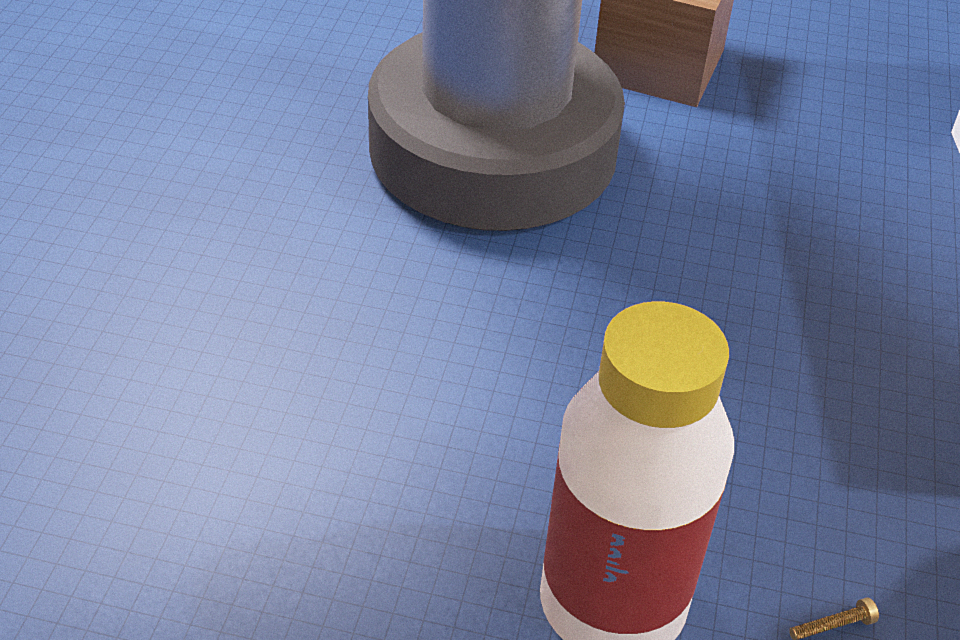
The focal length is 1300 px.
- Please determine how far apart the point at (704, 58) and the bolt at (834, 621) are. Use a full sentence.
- The bolt at (834, 621) lies at a distance from the point at (704, 58) of about 259 millimetres.
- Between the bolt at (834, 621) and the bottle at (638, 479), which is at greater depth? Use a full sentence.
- Measured from the camera, the farther of the bolt at (834, 621) and the bottle at (638, 479) is the bolt.
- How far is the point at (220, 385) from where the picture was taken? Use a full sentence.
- Looking through the camera, the point at (220, 385) is about 441 millimetres away.
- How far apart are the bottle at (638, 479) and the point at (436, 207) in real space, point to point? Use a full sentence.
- A string stretched from the bottle at (638, 479) to the point at (436, 207) would measure 203 millimetres.
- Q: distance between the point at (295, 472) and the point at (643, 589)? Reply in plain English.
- Straight-line distance, the point at (295, 472) to the point at (643, 589): 126 millimetres.
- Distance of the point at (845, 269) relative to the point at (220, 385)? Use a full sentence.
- A straight line from the point at (220, 385) to the point at (845, 269) would be 237 millimetres long.
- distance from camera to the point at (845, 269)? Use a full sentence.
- The estimated depth of the point at (845, 269) from the camera is 496 millimetres.
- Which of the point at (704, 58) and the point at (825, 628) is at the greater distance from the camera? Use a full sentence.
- Between the point at (704, 58) and the point at (825, 628), the more distant from the lens is the point at (704, 58).
